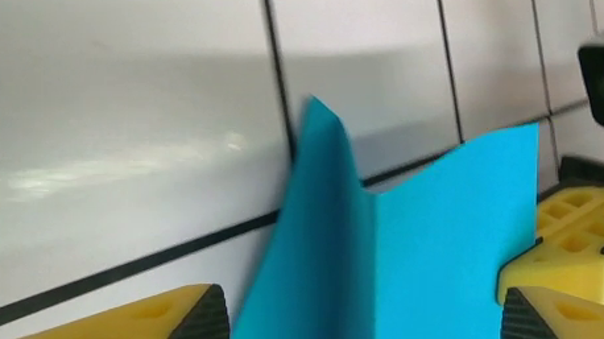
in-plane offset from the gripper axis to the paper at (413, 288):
right: 1.5 cm, down: 4.1 cm
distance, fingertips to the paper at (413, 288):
6.5 cm
